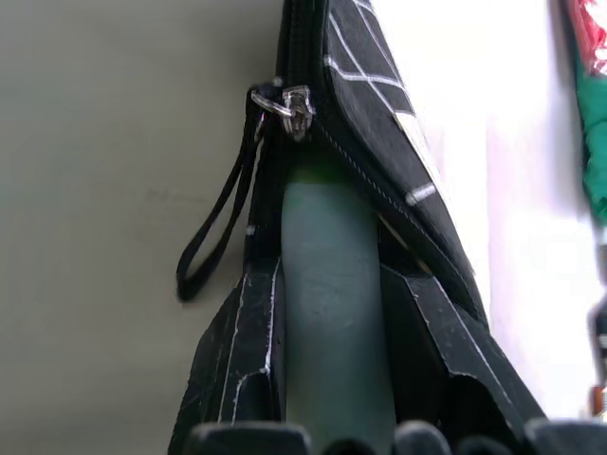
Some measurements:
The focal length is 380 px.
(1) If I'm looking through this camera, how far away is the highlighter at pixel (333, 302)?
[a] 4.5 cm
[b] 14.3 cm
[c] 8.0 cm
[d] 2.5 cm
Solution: c
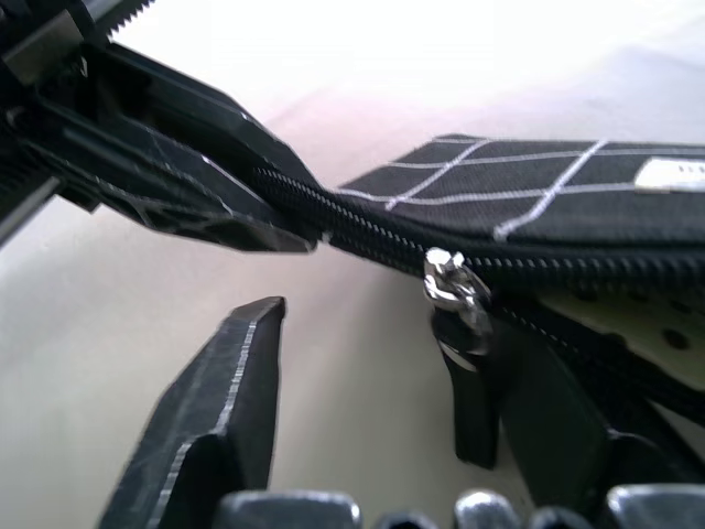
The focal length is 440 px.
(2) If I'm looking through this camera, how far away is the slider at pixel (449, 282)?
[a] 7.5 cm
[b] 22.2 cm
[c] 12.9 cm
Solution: a
